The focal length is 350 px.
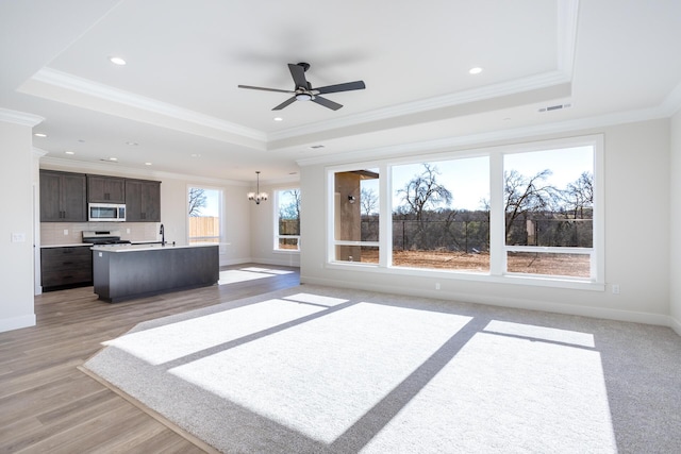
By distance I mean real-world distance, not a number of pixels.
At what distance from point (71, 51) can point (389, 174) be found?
4776mm

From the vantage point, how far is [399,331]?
4039mm

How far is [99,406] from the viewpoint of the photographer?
244 centimetres

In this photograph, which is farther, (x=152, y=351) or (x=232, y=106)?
(x=232, y=106)

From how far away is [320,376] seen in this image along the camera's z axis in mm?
2871

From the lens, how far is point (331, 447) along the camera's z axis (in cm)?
198

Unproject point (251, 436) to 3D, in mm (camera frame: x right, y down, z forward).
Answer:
(-528, 1246, 2072)

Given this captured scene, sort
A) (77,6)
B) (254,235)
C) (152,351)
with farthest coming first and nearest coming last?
1. (254,235)
2. (152,351)
3. (77,6)

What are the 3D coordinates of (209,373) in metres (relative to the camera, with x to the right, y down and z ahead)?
(-1.10, 1.23, 2.92)

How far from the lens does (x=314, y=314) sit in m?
4.82

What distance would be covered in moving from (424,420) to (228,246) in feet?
29.9

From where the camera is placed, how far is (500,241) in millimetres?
5359

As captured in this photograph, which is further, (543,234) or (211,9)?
(543,234)

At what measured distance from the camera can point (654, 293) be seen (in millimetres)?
4270

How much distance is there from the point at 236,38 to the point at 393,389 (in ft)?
10.5

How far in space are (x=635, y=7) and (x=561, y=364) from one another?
2736 mm

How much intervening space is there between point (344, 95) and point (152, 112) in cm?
256

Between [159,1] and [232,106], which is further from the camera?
[232,106]

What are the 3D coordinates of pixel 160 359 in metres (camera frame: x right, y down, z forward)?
(-1.66, 1.22, 3.21)

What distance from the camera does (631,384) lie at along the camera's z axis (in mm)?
2693

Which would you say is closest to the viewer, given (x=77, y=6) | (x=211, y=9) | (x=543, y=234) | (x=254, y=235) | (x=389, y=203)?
(x=77, y=6)

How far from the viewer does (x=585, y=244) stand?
15.8ft

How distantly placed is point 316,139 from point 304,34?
2757 millimetres
